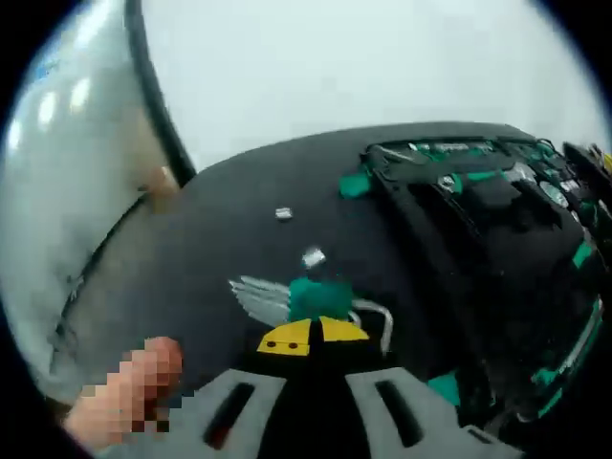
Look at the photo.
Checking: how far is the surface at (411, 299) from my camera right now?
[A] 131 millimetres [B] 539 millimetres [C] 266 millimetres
[A]
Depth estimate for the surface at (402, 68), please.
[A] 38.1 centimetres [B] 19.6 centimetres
[A]
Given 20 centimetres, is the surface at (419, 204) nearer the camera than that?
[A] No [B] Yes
[B]
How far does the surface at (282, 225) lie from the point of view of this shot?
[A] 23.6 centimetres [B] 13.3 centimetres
[A]
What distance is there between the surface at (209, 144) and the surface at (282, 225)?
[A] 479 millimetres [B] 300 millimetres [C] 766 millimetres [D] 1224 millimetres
[A]
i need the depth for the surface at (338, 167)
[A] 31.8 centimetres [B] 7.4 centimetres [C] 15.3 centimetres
[A]
